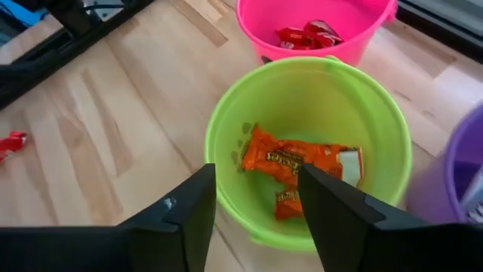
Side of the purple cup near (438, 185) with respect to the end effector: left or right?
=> Right.
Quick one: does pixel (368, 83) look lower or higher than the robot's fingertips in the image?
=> Pixel (368, 83) is higher in the image.
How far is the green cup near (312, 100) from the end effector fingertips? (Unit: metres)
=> The green cup near (312, 100) is 0.156 m away.
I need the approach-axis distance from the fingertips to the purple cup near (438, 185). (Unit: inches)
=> Approx. 1.6 in.
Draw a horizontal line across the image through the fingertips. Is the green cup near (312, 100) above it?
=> Yes.
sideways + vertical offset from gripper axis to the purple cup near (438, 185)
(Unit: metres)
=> Move 0.119 m to the right and 0.031 m down.
